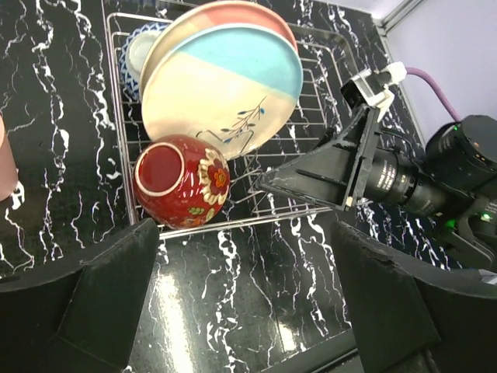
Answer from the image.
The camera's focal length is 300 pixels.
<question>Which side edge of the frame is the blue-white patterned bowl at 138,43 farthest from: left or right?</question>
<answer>right</answer>
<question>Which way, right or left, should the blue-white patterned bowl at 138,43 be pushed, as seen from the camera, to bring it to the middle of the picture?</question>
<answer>right</answer>
